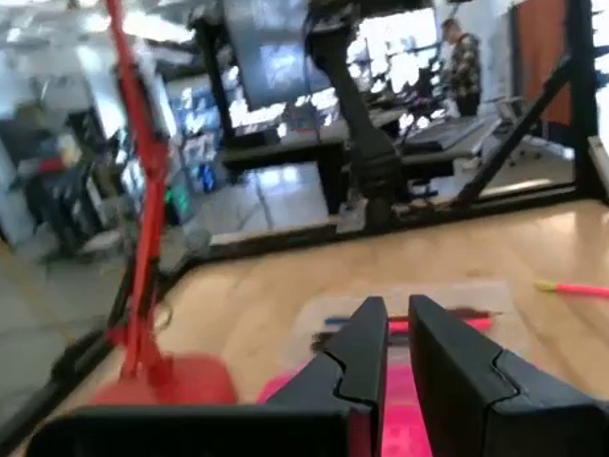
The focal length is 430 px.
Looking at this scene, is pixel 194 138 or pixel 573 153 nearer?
pixel 573 153

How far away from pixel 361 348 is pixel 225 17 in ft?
4.16

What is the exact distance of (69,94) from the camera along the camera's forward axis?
5180 millimetres

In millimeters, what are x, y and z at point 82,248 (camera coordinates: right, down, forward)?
(-2336, 219, 4812)

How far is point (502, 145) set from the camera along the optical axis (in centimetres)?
72.6

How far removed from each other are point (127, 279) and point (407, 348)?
0.929 ft

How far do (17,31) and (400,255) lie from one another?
5.73m

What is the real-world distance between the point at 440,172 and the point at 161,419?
3.555ft

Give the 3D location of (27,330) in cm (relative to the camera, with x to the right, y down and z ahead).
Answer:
(-201.9, 75.2, 335.2)

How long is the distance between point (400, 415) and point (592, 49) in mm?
663

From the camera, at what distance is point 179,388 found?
414 mm

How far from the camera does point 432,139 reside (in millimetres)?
1155

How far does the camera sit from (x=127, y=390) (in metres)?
0.43

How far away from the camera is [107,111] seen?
5.34 metres

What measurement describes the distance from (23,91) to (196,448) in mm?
5929

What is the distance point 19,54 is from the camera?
16.129 ft

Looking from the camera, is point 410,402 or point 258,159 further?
point 258,159

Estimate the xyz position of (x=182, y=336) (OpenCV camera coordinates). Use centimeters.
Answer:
(-15.8, 14.2, 58.3)

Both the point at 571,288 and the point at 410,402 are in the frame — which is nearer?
the point at 410,402

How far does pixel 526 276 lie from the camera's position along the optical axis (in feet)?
1.64

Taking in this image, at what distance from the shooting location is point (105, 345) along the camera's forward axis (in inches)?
22.29

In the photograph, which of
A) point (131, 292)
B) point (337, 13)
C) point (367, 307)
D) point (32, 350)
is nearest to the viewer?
point (367, 307)

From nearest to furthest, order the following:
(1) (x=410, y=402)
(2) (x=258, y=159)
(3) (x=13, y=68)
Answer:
(1) (x=410, y=402)
(2) (x=258, y=159)
(3) (x=13, y=68)
